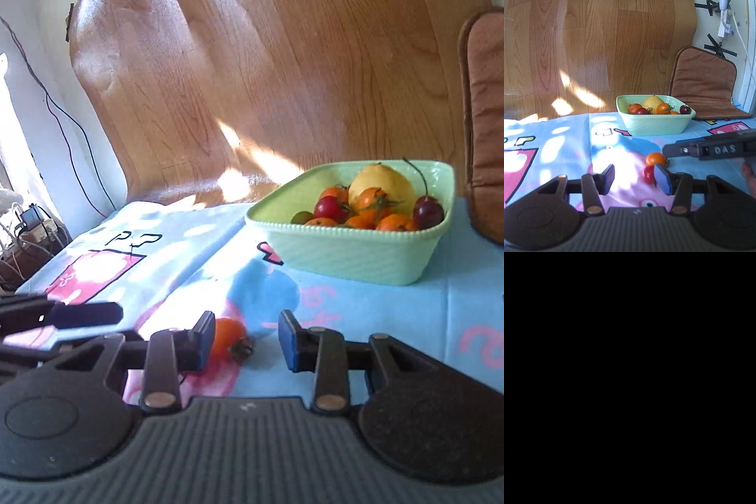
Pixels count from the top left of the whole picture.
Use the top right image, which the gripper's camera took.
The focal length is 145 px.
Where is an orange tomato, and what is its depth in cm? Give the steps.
Location: (656, 159)
Endpoints: (645, 160), (665, 158)
Apparent span = sqrt((665 - 645)**2 + (160 - 158)**2) = 20 px
True span ~ 3.1 cm
Depth = focal length * true span / apparent span = 145 * 3.1 / 20 = 22.5 cm
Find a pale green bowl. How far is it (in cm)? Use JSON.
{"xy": [653, 124], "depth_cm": 28.6}
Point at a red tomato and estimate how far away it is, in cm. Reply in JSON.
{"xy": [647, 174], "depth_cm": 19.1}
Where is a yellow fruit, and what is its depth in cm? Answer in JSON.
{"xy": [652, 102], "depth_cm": 35.2}
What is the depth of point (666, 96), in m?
0.42
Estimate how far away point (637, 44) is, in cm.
36.6
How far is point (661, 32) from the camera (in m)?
0.35
